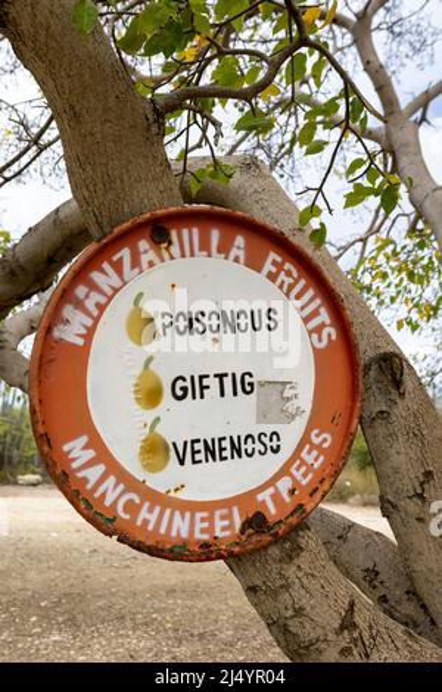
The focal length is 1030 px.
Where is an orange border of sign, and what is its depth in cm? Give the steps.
Pixel: (77, 417)
Edge pixels: (36, 435), (357, 361)
Apparent size = sqrt((357 - 36)^2 + (435 - 361)^2) = 329 px
True size ≈ 54.0 cm
Depth = focal length * true size / apparent size = 1030 * 54.0 / 329 = 169.1 cm
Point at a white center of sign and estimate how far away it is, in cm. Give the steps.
Pixel: (202, 379)
Edge pixels: (193, 258), (211, 499)
Apparent size = sqrt((211 - 193)^2 + (499 - 258)^2) = 242 px
True size ≈ 40.0 cm
Depth = focal length * true size / apparent size = 1030 * 40.0 / 242 = 170.2 cm
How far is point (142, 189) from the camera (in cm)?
182.7
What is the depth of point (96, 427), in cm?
164.5
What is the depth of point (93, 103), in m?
1.806
